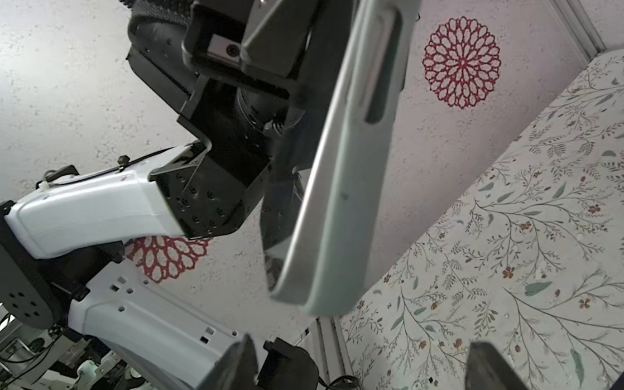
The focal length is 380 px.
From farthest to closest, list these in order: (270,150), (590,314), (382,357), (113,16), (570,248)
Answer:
(113,16), (382,357), (570,248), (590,314), (270,150)

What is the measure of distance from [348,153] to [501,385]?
0.053 meters

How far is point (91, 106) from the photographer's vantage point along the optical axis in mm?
680

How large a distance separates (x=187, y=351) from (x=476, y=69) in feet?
2.181

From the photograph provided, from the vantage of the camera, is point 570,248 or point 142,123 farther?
point 142,123

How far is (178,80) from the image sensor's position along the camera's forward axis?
25.5 centimetres

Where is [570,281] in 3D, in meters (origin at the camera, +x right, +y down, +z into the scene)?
(0.280, 0.087, 0.382)

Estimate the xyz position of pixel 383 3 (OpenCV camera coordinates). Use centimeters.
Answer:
(1.4, -3.5, 6.8)

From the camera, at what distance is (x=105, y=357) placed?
3.791 ft

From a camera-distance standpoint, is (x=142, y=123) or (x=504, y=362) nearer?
(x=504, y=362)

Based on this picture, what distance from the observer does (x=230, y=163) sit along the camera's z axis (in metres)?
0.270

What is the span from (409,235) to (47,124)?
2.199 ft

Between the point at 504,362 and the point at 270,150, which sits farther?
the point at 270,150

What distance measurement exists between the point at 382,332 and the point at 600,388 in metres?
0.314

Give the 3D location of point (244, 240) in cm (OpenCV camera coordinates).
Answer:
(-12.0, 7.5, 74.2)

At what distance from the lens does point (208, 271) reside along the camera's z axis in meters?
0.750

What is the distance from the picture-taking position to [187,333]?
43.2 centimetres

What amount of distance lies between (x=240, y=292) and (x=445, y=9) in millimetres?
651

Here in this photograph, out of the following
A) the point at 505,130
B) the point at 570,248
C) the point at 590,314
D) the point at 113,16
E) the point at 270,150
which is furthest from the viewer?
the point at 505,130

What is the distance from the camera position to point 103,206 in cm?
34.8

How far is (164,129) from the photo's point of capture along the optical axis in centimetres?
69.5

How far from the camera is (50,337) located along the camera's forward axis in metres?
0.859

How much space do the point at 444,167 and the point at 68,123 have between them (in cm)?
68.4
